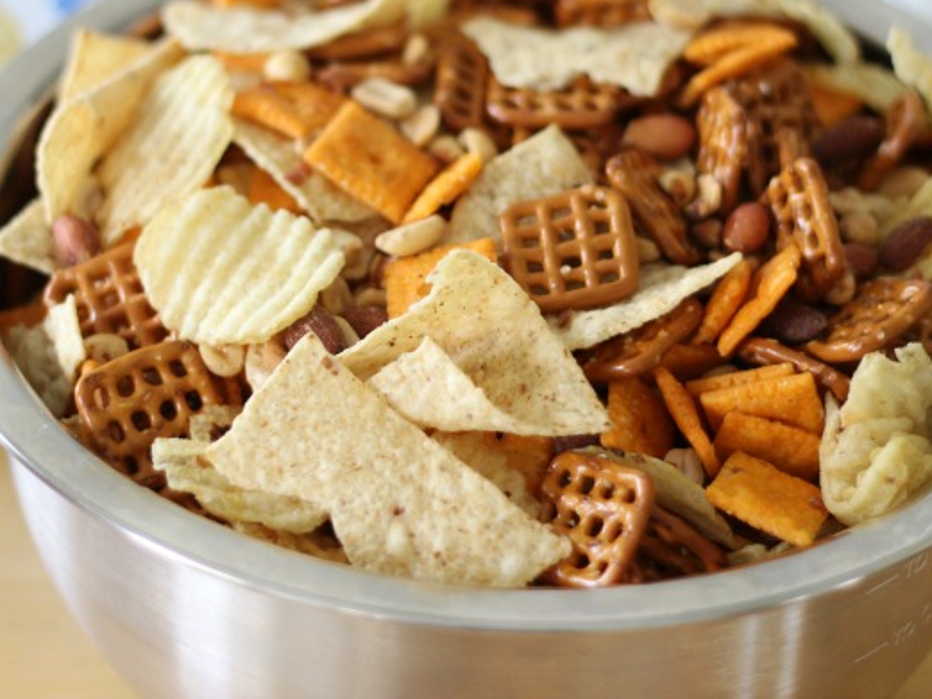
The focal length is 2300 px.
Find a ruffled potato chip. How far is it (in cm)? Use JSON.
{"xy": [233, 267], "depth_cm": 49.3}
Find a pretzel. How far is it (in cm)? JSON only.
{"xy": [144, 403], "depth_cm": 47.8}
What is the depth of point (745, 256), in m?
0.498
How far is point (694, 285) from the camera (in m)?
0.478
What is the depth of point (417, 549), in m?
0.447
